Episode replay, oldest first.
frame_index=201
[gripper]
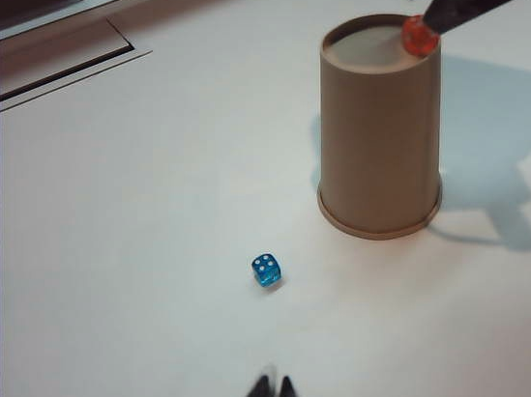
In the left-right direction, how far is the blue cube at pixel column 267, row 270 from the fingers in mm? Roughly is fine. 16mm left
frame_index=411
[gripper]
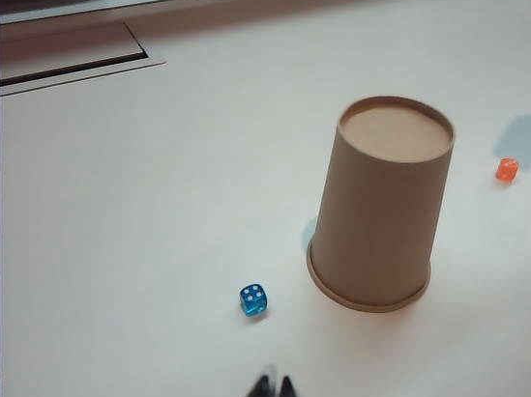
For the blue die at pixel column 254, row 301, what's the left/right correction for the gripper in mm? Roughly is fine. 23mm left
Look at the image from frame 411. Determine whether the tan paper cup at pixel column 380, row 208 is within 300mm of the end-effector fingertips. yes
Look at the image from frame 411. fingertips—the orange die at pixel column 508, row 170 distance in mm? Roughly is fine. 274mm
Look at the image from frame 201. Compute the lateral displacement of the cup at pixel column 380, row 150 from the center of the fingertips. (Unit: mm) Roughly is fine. 38mm right
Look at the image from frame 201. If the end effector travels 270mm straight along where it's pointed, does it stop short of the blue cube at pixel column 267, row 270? no
